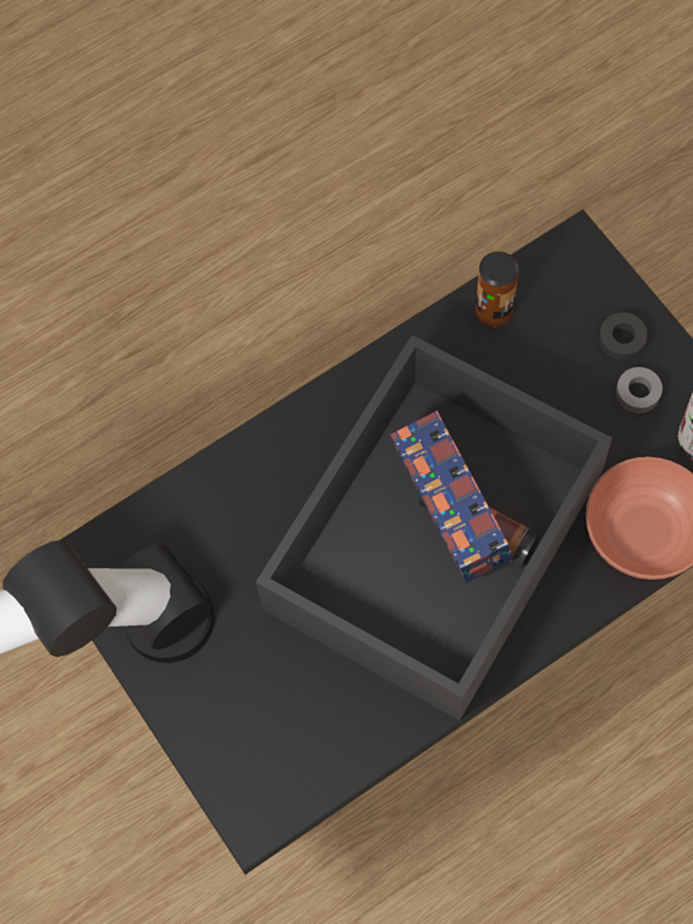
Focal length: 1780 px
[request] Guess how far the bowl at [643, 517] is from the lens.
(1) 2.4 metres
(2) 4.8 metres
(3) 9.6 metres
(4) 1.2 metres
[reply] (1)
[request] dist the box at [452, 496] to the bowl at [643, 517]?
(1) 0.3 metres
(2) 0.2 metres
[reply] (1)
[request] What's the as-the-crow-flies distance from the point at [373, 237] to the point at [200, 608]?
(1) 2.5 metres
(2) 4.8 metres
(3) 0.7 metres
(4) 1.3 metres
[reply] (4)
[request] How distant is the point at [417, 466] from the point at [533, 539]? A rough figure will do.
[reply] 0.2 metres
